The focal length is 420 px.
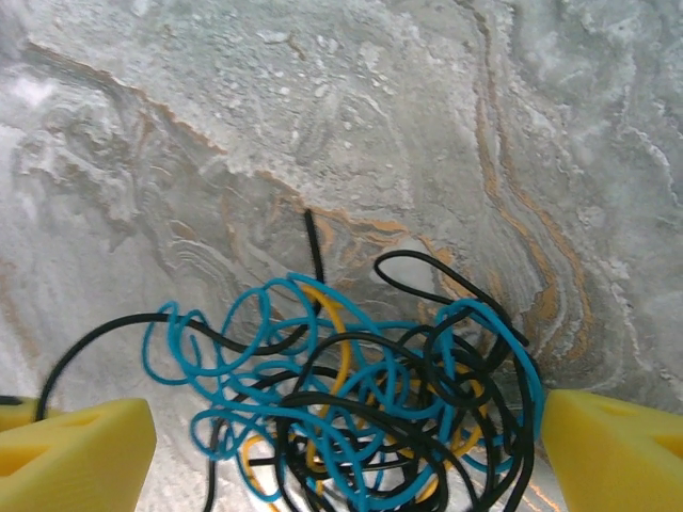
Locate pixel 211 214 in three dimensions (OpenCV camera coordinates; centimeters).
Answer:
(-5.2, -1.6, 16.5)

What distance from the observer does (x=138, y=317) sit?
170 mm

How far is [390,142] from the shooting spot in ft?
0.452

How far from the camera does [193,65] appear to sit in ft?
0.581

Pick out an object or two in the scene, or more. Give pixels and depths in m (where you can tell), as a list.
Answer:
- tangled cables (363, 405)
- marble tabletop (321, 108): 0.150 m

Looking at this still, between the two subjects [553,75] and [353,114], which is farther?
[353,114]

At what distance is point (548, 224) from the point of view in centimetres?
11.7

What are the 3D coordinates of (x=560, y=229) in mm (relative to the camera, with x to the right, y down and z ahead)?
(61, -7, 115)

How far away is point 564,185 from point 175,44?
0.169m

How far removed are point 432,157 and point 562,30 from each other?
51 millimetres

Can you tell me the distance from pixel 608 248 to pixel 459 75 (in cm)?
6.8

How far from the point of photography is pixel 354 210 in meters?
0.140

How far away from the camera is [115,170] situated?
19.0 centimetres

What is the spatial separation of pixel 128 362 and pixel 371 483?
11.2 centimetres

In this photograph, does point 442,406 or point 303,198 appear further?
point 303,198

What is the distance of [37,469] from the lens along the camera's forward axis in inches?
2.45

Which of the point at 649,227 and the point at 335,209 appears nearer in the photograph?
the point at 649,227

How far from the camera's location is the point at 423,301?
12.8 cm
